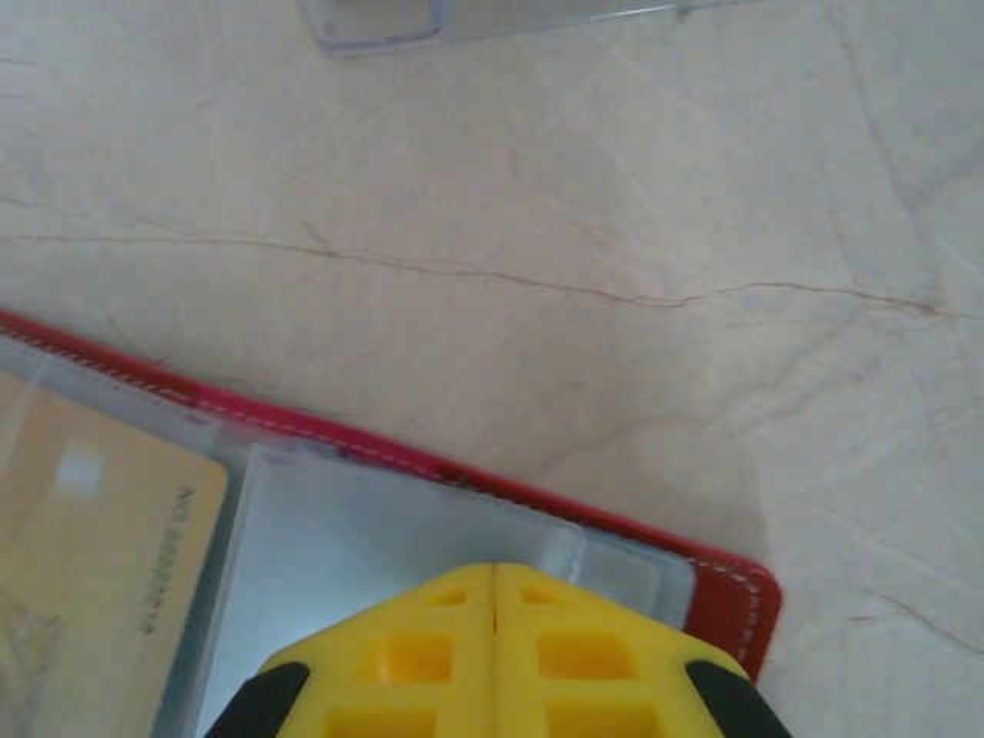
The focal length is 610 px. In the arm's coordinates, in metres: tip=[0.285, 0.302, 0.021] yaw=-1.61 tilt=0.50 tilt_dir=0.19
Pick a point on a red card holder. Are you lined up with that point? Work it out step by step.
Red card holder: at (735, 603)
Spot straight below the gripper: (500, 580)
Offset right in the image ≈ 0.038 m
Offset up in the image ≈ -0.003 m
Image right, in the arm's axes = (cos(yaw), sin(yaw)) = (cos(-1.61), sin(-1.61)) = (-0.039, -0.999)
Image up, in the arm's axes = (-sin(yaw), cos(yaw)) = (0.999, -0.039)
Move = offset right · image right + offset up · image up = 0.038 · (-0.039, -0.999) + (-0.003) · (0.999, -0.039) = (-0.004, -0.038) m
Target = tip + move = (0.285, 0.302) + (-0.004, -0.038) = (0.281, 0.264) m
Length of the move = √((-0.004)² + (-0.038)²) = 0.038 m
Lined up (within 0.02 m)? 0.038 ≥ 0.02, so no
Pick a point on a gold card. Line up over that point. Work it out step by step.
Gold card: at (108, 506)
Spot straight below the gripper: (500, 580)
Offset right in the image ≈ -0.066 m
Offset up in the image ≈ 0.012 m
Image right, in the arm's axes = (cos(yaw), sin(yaw)) = (cos(-1.61), sin(-1.61)) = (-0.039, -0.999)
Image up, in the arm's axes = (-sin(yaw), cos(yaw)) = (0.999, -0.039)
Move = offset right · image right + offset up · image up = -0.066 · (-0.039, -0.999) + 0.012 · (0.999, -0.039) = (0.015, 0.065) m
Target = tip + move = (0.285, 0.302) + (0.015, 0.065) = (0.300, 0.367) m
Length of the move = √(0.015² + 0.065²) = 0.067 m
Lined up before the move (within 0.02 m)? 0.067 ≥ 0.02, so no
